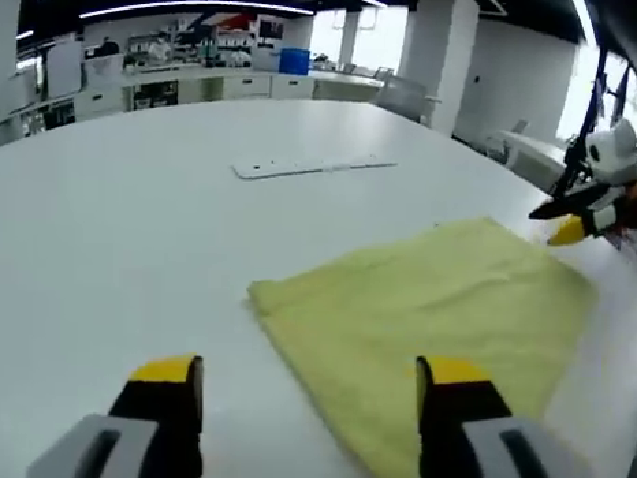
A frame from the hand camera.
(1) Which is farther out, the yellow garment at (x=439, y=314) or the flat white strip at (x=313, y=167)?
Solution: the flat white strip
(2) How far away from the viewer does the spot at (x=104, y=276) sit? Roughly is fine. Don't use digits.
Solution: one hundred ninety-nine millimetres
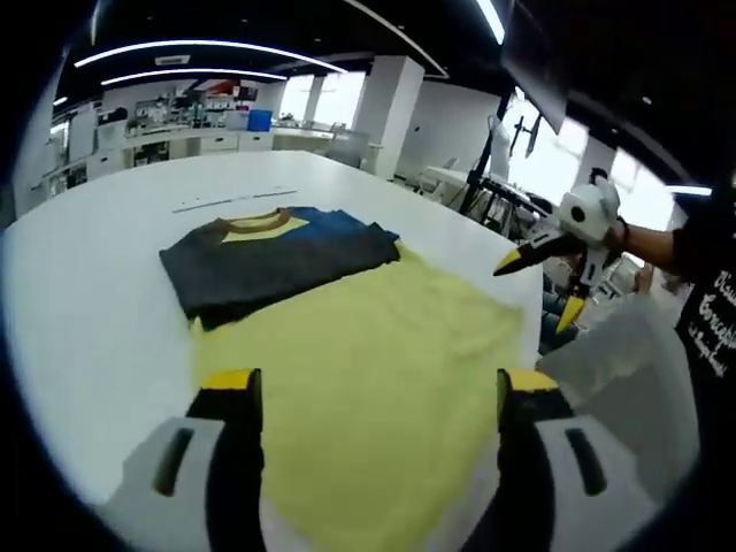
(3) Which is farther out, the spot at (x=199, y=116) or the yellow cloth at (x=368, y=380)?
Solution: the spot at (x=199, y=116)
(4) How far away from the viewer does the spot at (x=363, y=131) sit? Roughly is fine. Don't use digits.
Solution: three thousand eight hundred fifty-eight millimetres
